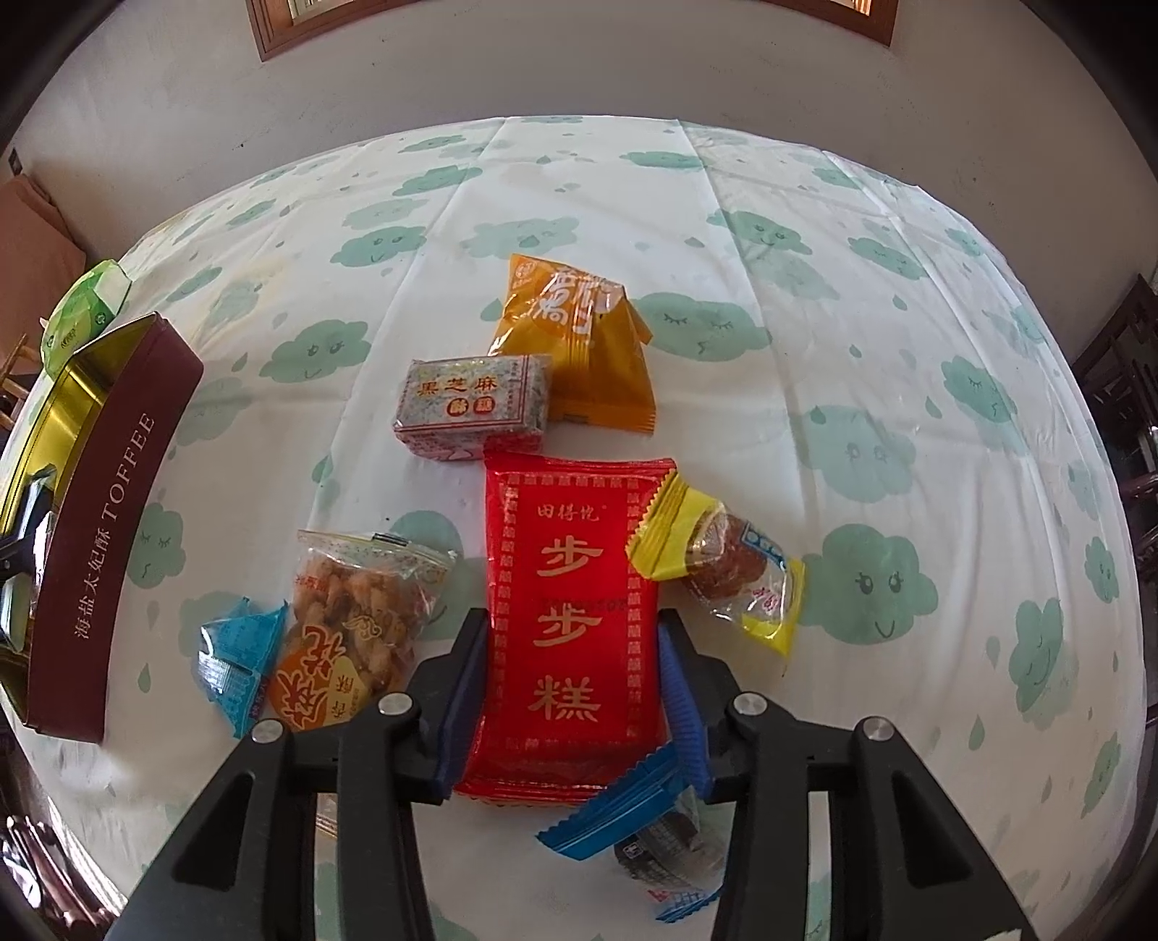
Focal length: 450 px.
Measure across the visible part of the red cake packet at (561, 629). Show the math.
True size ≈ 4.2 cm
Edge pixels: (491, 627), (655, 633)
Size in the image = √((655 - 491)² + (633 - 627)²) = 164 px
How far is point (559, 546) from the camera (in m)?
0.12
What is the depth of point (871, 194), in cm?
27.5
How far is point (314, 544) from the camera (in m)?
0.13
